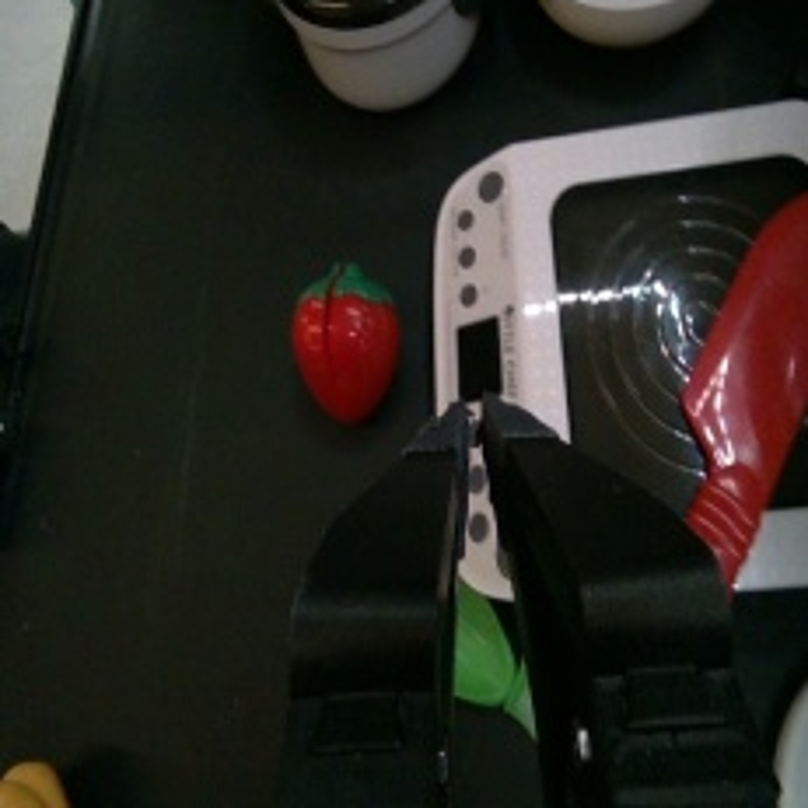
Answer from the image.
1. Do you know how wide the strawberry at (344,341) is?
4.7 centimeters
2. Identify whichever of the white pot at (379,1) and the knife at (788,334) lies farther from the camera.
the white pot
